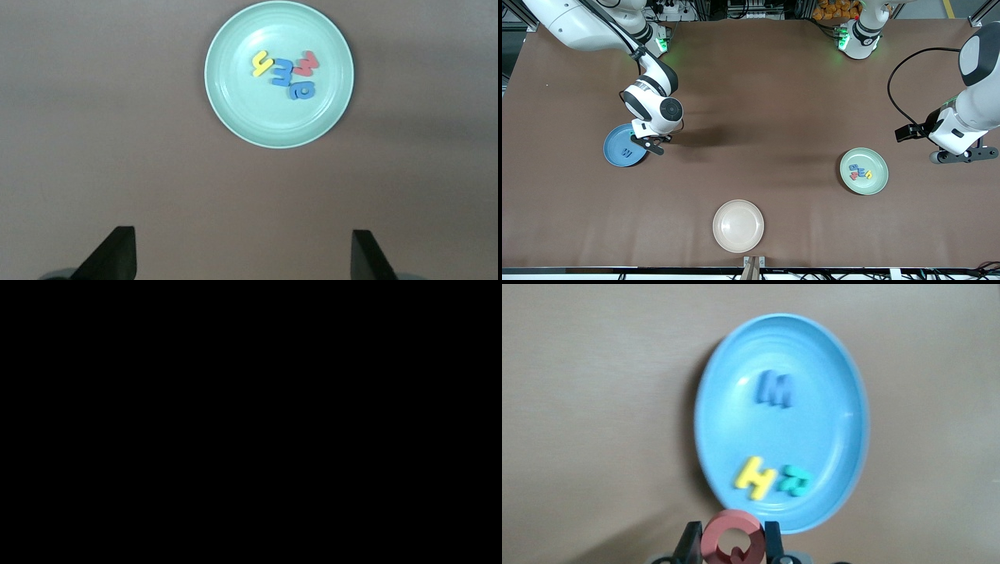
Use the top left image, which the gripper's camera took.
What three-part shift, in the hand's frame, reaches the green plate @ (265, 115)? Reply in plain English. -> Head 6 millimetres right, 20 millimetres up and 368 millimetres forward.
